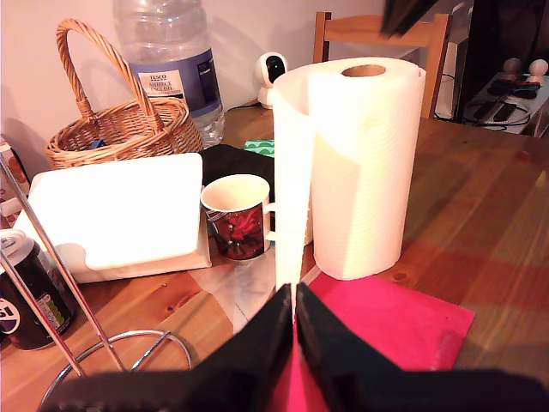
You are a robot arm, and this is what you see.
Q1. The spot at pixel (504, 32) — depth?
1) 52 cm
2) 179 cm
3) 96 cm
A1. 2

Q2. Quick sanity check: the spot at pixel (193, 66) more than 30 cm out from the camera?
1) Yes
2) No
A2. 1

Q3. Calculate the distance from the spot at pixel (304, 320) to the spot at pixel (338, 124).
1) 26 cm
2) 52 cm
A3. 1

Q4. Depth to the spot at pixel (192, 224), please.
1) 155 cm
2) 23 cm
3) 82 cm
4) 43 cm
A4. 4

Q5. How far is the spot at pixel (338, 124) from where the picture was taken?
1) 150 cm
2) 34 cm
3) 71 cm
4) 318 cm
A5. 2

Q6. Pick the nearer of the spot at pixel (500, 102) and the spot at pixel (272, 124).
1) the spot at pixel (500, 102)
2) the spot at pixel (272, 124)
A6. 2

Q7. What is the Euclidean distance between the spot at pixel (272, 124) and the spot at pixel (192, 224)?
1) 46 cm
2) 91 cm
3) 11 cm
4) 23 cm
A7. 1

Q8. is the camera less than 19 cm away from the spot at pixel (304, 320)
1) No
2) Yes
A8. 2

